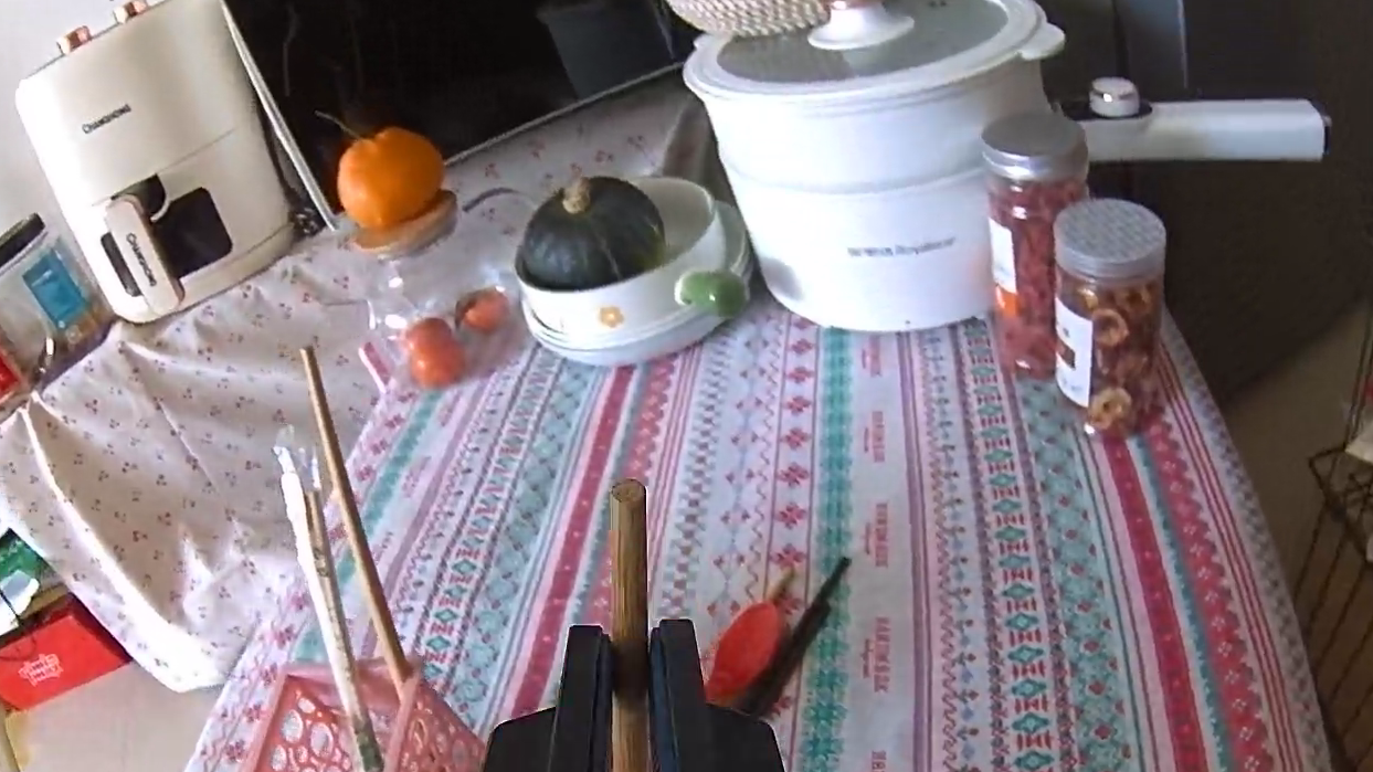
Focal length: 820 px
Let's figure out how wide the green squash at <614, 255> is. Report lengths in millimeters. Approximately 106 mm.
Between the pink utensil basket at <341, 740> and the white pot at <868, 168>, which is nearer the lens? Going with the pink utensil basket.
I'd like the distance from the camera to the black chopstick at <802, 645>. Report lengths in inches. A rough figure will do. About 15 in from the camera.
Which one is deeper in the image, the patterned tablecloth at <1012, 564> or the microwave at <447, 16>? Looks like the microwave.
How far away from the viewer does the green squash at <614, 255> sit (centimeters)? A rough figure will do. Maybe 55 cm.
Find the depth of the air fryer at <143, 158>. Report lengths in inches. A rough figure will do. About 25 in.
